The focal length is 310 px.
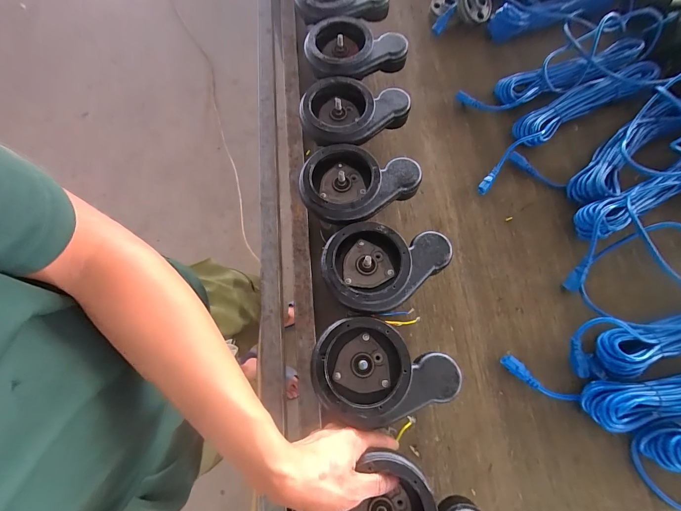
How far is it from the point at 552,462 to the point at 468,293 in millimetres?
283

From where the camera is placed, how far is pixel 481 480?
0.467 m

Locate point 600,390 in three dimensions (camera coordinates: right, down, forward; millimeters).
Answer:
(412, 214, 484)

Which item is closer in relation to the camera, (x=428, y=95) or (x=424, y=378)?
(x=424, y=378)

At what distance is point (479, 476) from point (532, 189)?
55.4 centimetres

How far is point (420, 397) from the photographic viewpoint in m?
0.345

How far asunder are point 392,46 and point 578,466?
0.743m

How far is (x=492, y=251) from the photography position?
61.3cm

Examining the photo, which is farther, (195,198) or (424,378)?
(195,198)

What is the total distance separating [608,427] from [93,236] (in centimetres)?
69.9

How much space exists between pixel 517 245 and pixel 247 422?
1.932 ft

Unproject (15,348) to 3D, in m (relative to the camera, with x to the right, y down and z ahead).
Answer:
(-0.233, 0.067, 0.219)

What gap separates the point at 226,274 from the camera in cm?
57.0

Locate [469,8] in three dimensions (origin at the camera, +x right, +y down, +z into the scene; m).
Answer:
(0.318, -0.607, 0.752)

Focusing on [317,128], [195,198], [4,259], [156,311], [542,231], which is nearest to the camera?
[4,259]

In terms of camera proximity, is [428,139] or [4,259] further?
[428,139]

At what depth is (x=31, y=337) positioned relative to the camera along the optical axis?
0.744 feet

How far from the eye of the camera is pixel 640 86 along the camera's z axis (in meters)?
0.709

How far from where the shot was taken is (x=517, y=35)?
770 mm

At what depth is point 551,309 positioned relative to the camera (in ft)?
1.836

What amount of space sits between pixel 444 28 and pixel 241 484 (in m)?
1.632

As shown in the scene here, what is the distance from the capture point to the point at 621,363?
48.7cm

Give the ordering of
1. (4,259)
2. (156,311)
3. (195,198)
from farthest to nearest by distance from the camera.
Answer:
(195,198), (156,311), (4,259)
